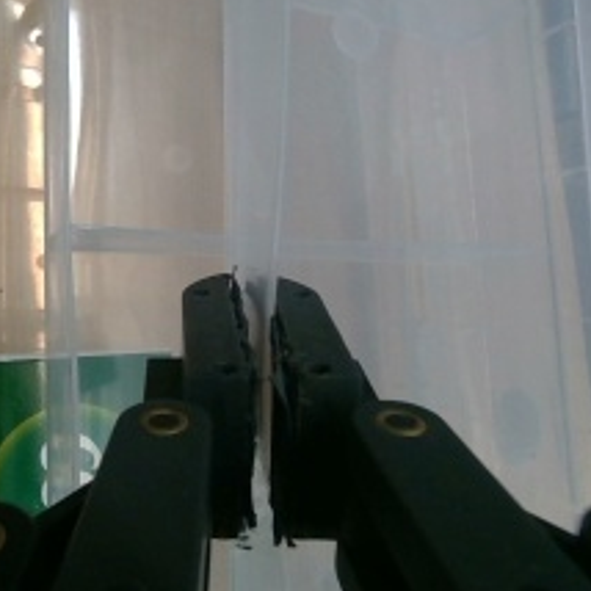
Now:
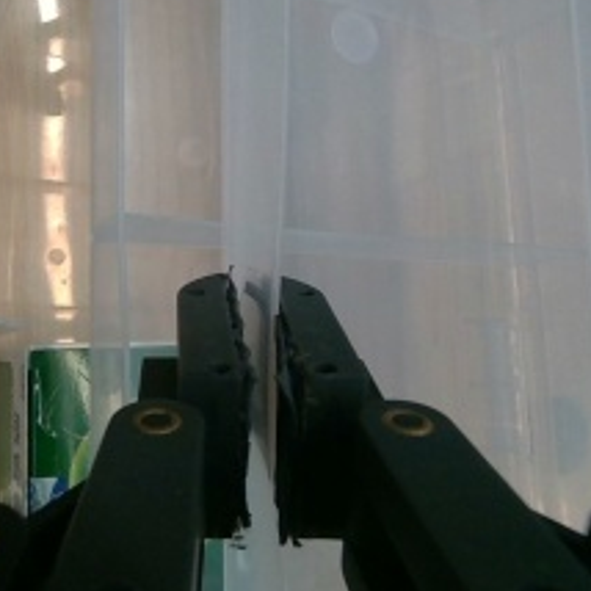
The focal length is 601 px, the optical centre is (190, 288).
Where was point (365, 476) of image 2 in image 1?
on the gripper
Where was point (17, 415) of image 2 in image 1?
out of view
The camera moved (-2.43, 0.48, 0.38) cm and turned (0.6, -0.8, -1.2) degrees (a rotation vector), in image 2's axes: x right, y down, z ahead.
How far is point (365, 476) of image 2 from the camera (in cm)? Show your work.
Match in image 1: it moves with the camera, so can't triangulate
Depth ≈ 6.9 cm
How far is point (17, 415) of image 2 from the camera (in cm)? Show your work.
Match in image 1: out of view, so can't triangulate
Depth ≈ 17.1 cm
